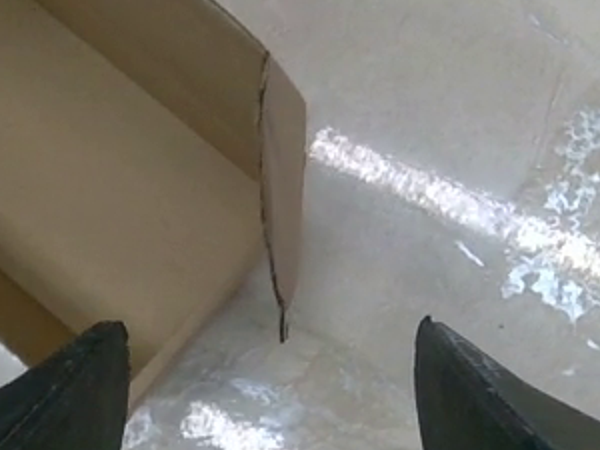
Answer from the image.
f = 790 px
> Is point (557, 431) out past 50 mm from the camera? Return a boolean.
true
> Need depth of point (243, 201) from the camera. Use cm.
Roughly 29.0 cm.
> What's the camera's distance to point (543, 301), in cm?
I'd estimate 28.2 cm.
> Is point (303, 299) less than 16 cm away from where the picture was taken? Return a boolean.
false
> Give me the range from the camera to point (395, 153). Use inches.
Estimated at 11.3 in.
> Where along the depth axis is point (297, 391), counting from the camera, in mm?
Looks like 286 mm.
